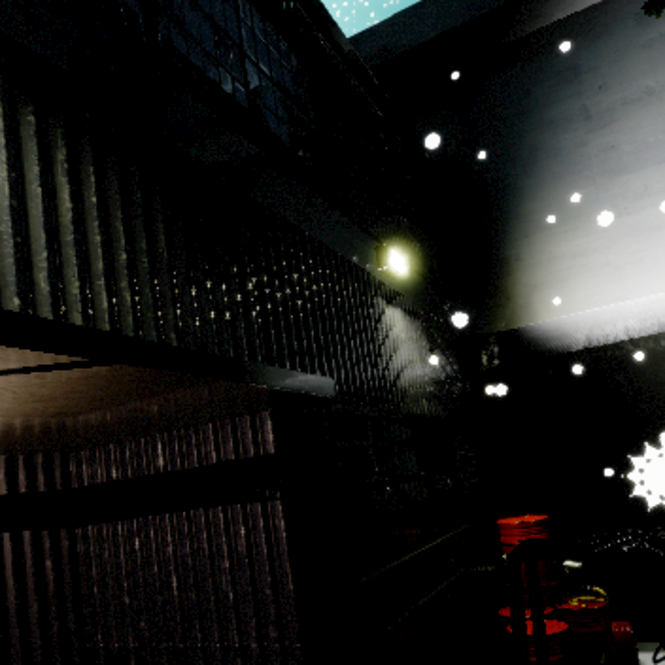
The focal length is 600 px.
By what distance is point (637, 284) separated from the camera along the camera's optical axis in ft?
32.6

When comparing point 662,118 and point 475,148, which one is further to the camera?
point 475,148

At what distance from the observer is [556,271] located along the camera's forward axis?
10.5m

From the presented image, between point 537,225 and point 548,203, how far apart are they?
0.40 metres

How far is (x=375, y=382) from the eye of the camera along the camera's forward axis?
607 cm

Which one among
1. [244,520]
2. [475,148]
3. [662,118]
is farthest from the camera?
[475,148]

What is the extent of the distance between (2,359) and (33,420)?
133 cm

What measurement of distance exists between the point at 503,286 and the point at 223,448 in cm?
773

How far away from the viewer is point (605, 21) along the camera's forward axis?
35.8 ft

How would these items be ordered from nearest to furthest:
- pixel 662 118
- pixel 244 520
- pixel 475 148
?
pixel 244 520, pixel 662 118, pixel 475 148

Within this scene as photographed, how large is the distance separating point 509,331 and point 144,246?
853 cm

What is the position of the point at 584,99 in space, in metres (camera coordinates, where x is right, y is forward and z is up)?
(4.11, 10.82, 3.71)

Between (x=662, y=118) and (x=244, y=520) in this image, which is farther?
(x=662, y=118)

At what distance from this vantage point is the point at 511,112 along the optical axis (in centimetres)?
1132

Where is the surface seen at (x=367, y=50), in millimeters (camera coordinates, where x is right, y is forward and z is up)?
(573, 11607, 4888)

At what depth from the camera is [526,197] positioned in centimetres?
1094

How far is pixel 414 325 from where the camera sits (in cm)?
784

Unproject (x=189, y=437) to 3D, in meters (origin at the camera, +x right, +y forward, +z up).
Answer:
(-1.07, 4.37, -0.80)

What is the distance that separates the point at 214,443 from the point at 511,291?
7704mm

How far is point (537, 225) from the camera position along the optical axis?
10774 mm

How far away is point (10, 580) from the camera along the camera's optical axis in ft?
13.4

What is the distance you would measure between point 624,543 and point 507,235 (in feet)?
24.0
